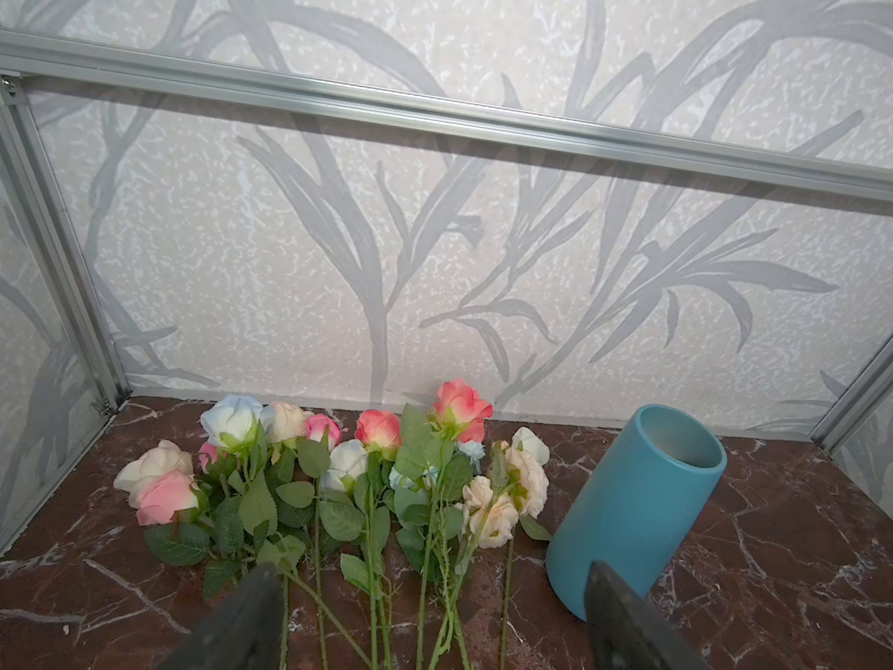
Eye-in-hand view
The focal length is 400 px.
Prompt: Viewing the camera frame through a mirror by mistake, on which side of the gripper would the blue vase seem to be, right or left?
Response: Left.

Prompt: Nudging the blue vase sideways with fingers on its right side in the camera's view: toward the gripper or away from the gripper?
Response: Toward the gripper.

